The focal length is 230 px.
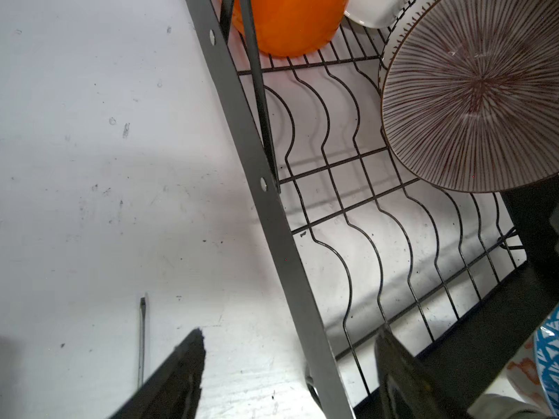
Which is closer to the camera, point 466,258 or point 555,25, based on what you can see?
point 555,25

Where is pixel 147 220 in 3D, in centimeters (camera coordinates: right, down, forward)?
(-9.4, 0.7, 17.3)

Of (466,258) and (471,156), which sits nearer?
(471,156)

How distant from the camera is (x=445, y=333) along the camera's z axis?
0.677 ft

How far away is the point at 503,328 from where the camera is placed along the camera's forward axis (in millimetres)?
181

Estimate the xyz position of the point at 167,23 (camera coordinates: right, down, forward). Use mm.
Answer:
(-97, -152, 206)

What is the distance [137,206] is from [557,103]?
0.277 meters

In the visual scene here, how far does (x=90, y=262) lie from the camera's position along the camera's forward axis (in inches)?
6.26

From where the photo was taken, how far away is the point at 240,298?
7.11 inches

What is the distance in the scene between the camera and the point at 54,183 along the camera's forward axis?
161mm

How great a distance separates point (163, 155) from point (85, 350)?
0.127 metres

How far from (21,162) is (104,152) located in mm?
45

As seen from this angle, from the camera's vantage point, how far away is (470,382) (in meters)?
0.150

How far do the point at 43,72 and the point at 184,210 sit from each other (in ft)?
0.436

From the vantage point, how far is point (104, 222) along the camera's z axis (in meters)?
0.165

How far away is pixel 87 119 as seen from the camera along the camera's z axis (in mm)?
174

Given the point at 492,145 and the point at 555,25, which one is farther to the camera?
the point at 492,145

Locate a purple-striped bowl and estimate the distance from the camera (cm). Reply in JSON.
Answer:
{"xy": [484, 98], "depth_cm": 16.0}
